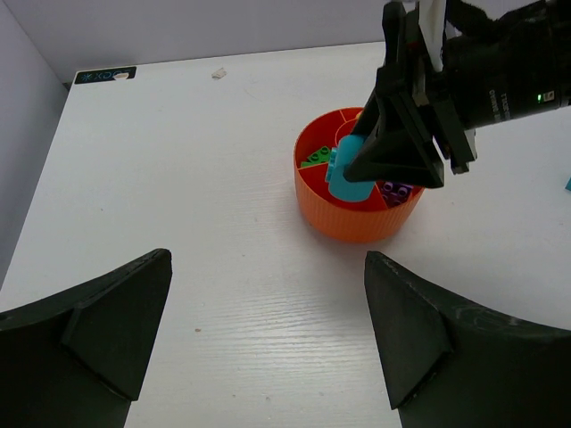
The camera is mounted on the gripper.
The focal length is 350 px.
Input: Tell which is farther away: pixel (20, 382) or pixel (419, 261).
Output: Pixel (419, 261).
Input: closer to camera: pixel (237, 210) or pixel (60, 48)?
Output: Pixel (237, 210).
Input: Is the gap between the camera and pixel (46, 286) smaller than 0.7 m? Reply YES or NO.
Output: YES.
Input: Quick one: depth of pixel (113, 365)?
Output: 0.100 m.
